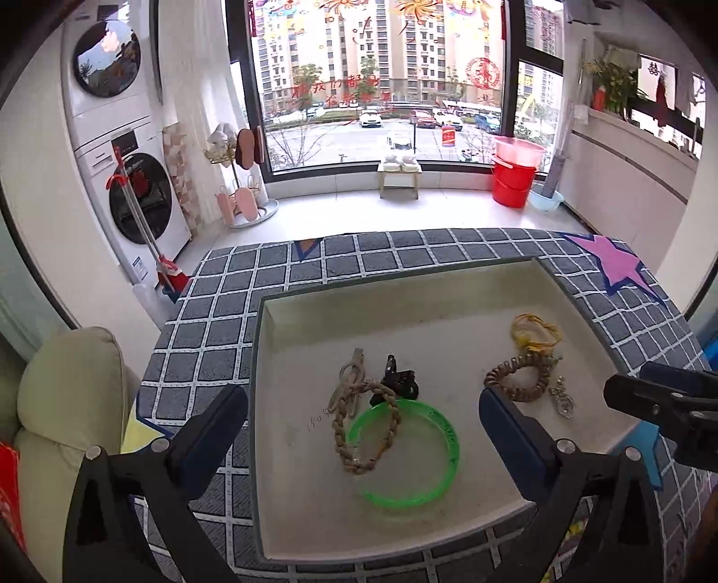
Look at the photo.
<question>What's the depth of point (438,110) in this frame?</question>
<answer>58.2 inches</answer>
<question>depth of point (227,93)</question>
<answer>46.2 inches</answer>
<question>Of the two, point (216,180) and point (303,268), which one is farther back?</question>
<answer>point (216,180)</answer>
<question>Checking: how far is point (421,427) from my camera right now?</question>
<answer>7.0 inches</answer>
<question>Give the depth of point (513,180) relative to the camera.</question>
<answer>57.9 inches</answer>
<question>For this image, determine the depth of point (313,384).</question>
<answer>8.2 inches</answer>
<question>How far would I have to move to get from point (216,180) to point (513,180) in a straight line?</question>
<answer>74.7 inches</answer>
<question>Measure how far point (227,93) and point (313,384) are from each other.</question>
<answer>73.0 inches</answer>
